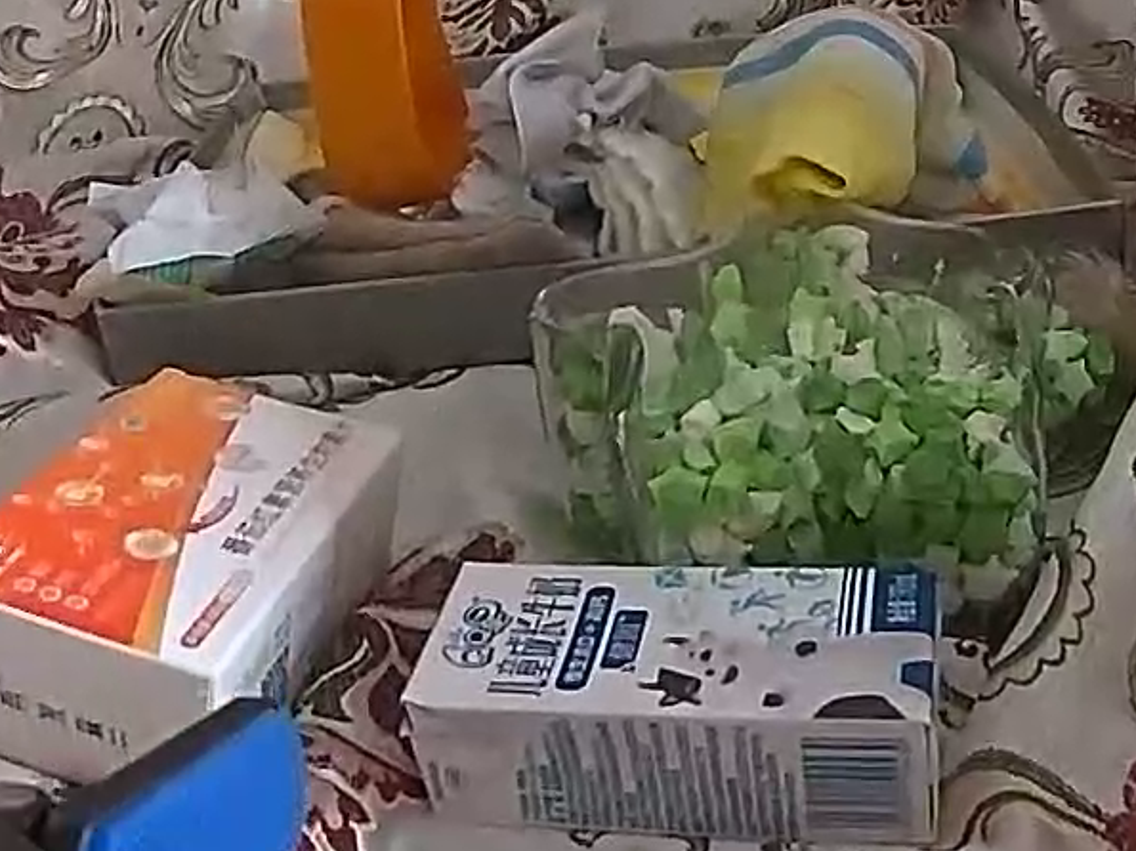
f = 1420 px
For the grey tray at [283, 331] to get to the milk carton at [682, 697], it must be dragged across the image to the right.
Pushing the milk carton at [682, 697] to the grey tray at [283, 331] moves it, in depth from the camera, farther
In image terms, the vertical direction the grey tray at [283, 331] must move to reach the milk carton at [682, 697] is down.
